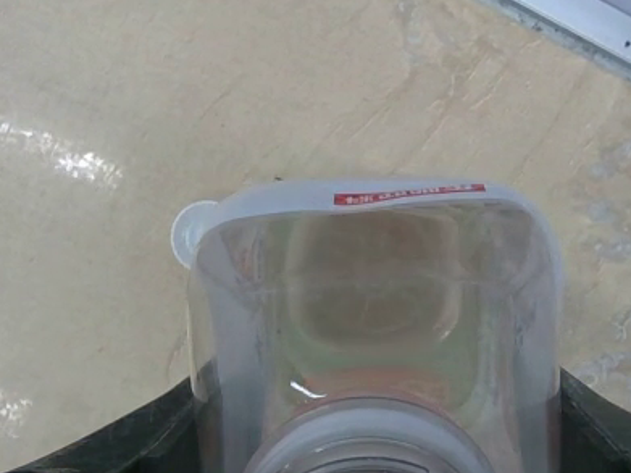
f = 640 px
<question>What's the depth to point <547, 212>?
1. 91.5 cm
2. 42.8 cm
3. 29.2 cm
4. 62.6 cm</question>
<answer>3</answer>
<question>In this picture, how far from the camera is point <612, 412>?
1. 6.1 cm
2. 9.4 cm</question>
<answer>2</answer>
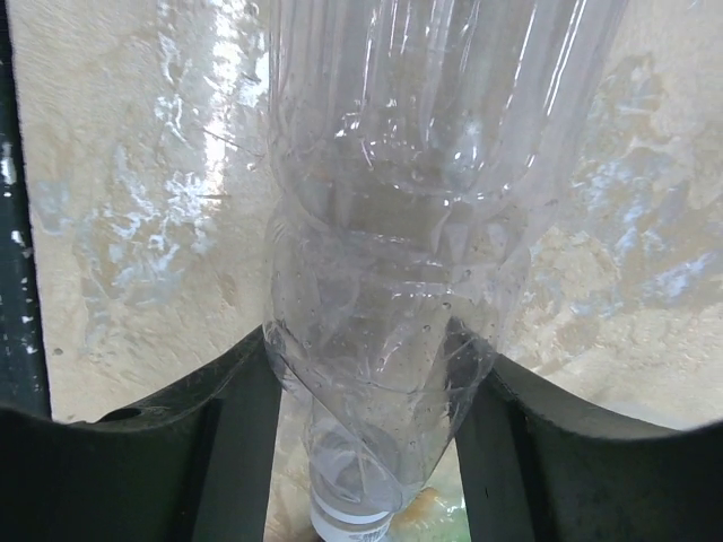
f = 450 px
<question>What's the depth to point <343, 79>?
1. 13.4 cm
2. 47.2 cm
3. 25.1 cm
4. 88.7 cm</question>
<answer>1</answer>
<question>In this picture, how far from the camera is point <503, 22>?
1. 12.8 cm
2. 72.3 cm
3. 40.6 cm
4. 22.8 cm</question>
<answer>1</answer>
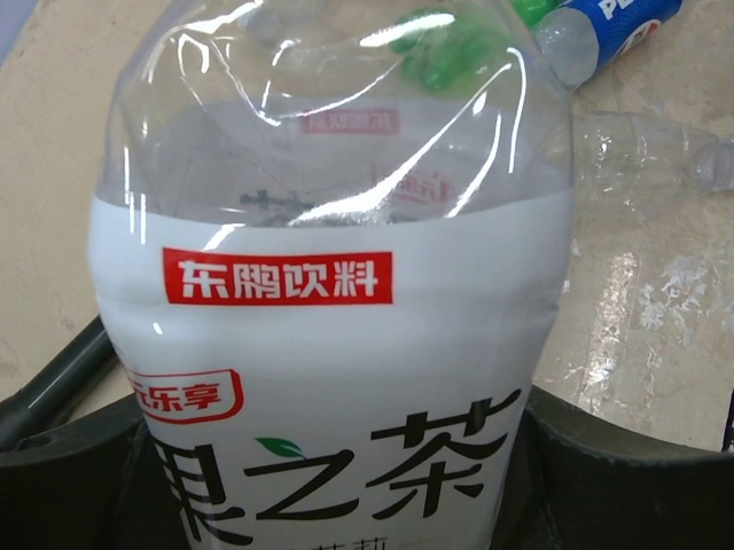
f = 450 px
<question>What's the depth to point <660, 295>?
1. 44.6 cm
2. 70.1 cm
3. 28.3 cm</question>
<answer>3</answer>
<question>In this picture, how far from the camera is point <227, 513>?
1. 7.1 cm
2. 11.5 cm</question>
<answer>1</answer>
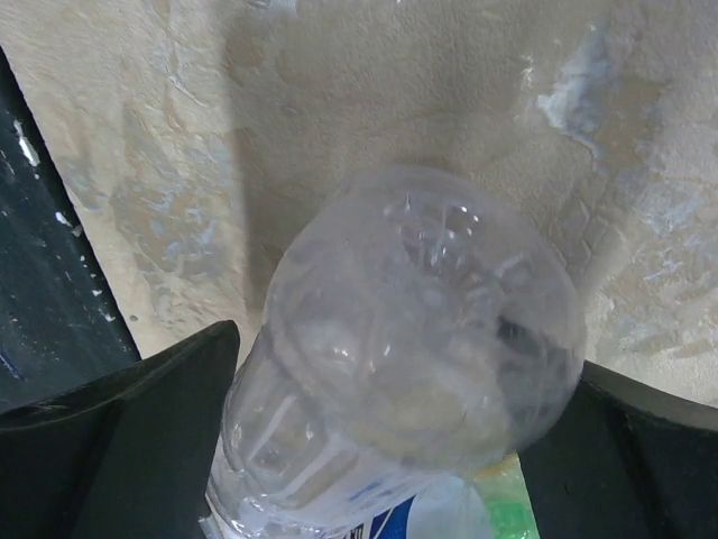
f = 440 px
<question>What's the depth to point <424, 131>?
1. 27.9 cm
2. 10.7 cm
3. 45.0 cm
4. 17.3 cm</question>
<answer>2</answer>
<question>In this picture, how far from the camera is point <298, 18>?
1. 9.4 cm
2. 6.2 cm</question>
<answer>1</answer>
